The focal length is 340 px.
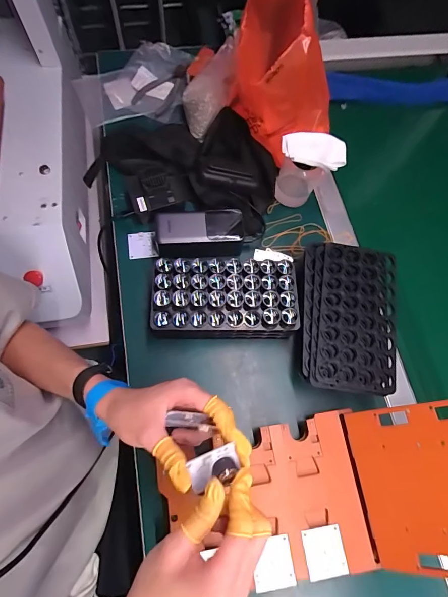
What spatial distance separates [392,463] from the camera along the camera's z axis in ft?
1.237

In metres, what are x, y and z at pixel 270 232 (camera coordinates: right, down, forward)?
(0.076, -0.110, 0.559)

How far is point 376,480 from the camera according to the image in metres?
0.387

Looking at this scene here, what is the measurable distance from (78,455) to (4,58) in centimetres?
78.6

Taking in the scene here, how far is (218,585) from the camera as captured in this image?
9.38 inches

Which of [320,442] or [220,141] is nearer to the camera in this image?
[320,442]

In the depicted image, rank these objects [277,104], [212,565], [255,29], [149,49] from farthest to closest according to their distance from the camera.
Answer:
[149,49]
[255,29]
[277,104]
[212,565]

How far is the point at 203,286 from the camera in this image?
0.447m

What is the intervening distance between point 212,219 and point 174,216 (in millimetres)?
56

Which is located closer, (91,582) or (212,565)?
(212,565)

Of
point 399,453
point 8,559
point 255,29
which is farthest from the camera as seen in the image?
point 255,29

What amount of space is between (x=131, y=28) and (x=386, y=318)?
1640 millimetres

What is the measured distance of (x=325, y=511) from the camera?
393 mm

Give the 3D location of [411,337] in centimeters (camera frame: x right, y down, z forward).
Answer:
(52.7, 11.0, 95.1)

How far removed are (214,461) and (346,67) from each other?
796mm

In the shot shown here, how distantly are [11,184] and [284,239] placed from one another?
1.486ft

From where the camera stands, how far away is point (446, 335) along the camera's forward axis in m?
0.901

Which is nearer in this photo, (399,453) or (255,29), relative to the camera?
(399,453)

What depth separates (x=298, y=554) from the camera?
37.7 cm

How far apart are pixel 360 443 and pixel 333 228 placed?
1.112 ft

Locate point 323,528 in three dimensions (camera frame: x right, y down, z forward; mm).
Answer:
(114, 264, 387)

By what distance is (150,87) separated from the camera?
2.040ft

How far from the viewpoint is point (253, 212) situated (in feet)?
1.822
